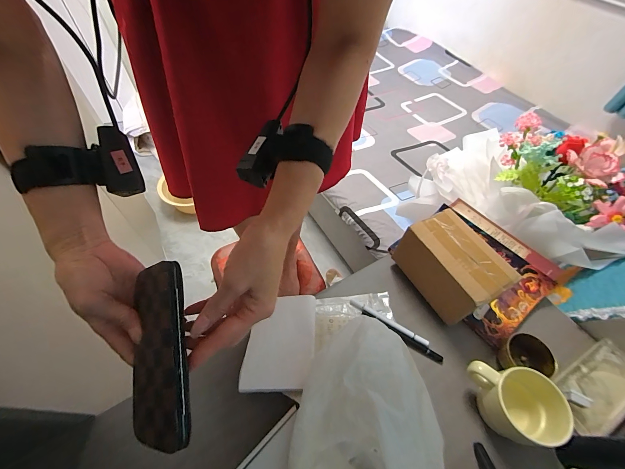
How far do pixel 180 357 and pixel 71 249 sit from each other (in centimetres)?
15.2

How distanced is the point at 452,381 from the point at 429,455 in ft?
0.584

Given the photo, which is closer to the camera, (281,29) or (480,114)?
(281,29)

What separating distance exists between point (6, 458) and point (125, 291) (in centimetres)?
52.8

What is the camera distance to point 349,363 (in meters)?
0.307

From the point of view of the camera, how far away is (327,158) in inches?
10.84

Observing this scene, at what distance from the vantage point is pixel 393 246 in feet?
1.800

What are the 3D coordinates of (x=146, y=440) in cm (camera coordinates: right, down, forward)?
(-14.1, 17.4, 23.8)

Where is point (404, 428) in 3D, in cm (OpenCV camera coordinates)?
(8.6, 18.2, 26.2)

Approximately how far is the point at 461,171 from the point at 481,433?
671 mm

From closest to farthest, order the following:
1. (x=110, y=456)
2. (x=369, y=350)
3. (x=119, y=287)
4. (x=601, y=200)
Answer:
(x=119, y=287)
(x=369, y=350)
(x=110, y=456)
(x=601, y=200)

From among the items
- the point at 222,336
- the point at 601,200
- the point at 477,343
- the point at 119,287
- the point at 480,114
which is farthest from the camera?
the point at 480,114

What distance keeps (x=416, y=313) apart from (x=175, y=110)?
0.496 m

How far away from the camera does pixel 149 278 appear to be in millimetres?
262

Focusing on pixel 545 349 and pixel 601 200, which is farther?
pixel 601 200

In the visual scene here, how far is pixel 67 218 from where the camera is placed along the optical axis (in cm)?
26.9

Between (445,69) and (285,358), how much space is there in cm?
204.8

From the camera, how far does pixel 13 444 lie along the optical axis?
0.510m

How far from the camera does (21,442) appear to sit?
52.1 centimetres

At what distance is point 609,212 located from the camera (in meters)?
0.542

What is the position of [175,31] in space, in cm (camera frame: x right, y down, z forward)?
(-16.3, -24.0, 33.2)

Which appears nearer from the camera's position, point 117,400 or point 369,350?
point 369,350

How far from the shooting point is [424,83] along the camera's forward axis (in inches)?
68.31
